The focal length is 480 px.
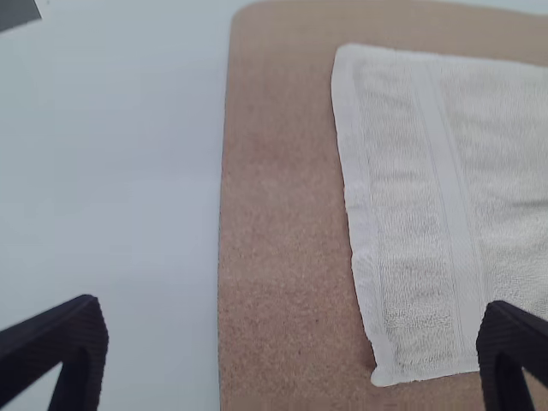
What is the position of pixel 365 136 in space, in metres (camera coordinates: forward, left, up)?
(0.339, -0.051, 0.057)

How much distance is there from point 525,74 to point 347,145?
198 mm

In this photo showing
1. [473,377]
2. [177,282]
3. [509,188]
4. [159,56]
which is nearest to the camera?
[473,377]

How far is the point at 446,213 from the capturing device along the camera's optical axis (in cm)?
31.0

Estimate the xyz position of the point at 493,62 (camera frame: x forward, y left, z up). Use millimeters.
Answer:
(379, -183, 140)

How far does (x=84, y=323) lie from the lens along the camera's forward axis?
85 mm

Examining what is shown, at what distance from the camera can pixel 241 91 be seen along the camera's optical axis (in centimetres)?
36.4

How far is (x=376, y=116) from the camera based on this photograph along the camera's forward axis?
0.348 meters

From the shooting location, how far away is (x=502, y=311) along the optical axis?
8.7 cm

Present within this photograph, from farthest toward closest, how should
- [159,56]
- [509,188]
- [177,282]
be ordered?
[159,56] > [509,188] > [177,282]

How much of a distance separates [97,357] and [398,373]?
21.0cm

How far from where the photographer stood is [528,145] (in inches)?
13.21

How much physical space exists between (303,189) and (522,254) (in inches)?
6.36

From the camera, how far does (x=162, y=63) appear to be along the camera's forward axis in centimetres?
38.4

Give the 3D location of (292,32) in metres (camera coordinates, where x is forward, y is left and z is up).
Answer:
(0.398, 0.003, 0.163)

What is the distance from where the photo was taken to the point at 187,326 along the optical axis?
0.915ft

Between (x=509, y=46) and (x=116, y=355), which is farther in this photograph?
(x=509, y=46)

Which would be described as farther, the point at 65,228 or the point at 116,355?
the point at 65,228

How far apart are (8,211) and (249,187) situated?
0.205 metres

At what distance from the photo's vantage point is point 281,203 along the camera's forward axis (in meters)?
0.315

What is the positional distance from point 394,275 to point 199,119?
7.32 inches

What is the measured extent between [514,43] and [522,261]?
0.237 m

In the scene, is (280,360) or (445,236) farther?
(445,236)
